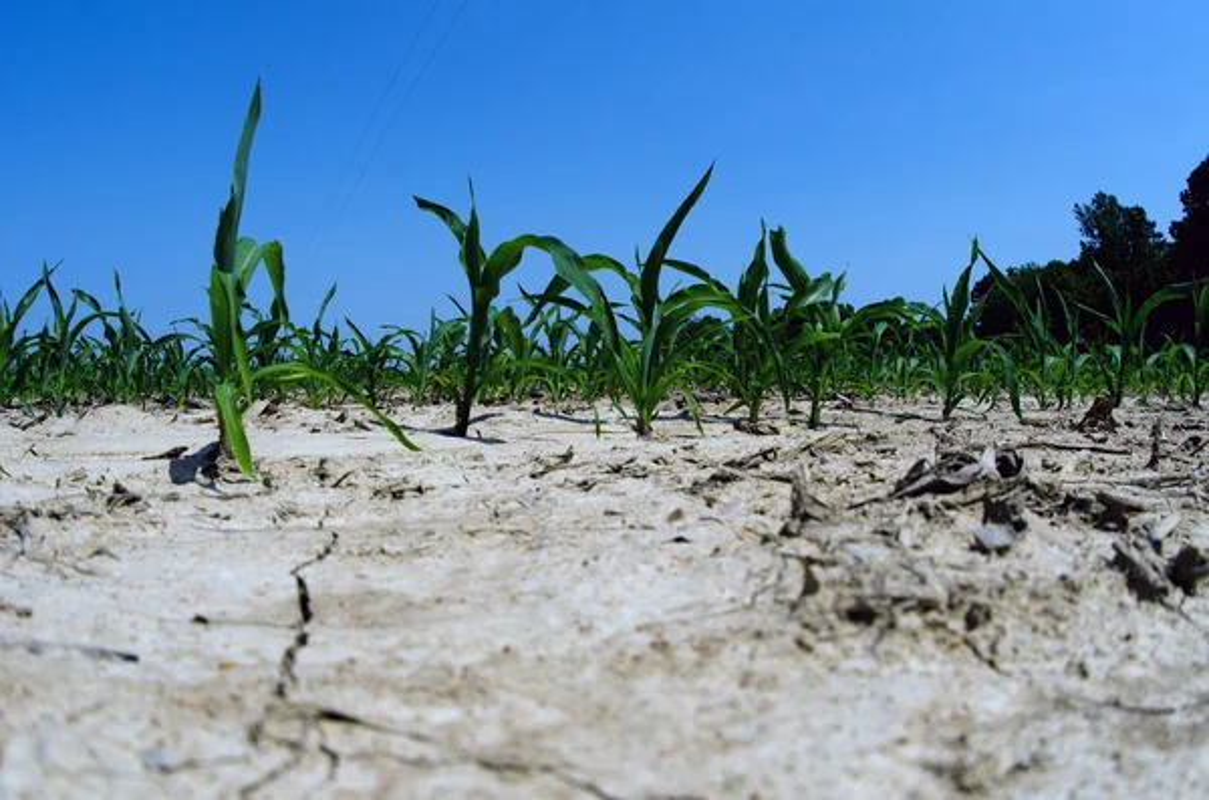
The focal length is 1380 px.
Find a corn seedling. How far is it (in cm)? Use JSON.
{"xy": [232, 309], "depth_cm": 91.7}
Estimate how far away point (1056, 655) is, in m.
0.600
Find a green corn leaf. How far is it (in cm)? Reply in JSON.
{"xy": [236, 192], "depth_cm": 92.9}
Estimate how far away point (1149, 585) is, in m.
0.645
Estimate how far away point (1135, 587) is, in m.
0.648
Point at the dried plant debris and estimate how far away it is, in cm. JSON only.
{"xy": [958, 472], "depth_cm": 78.8}
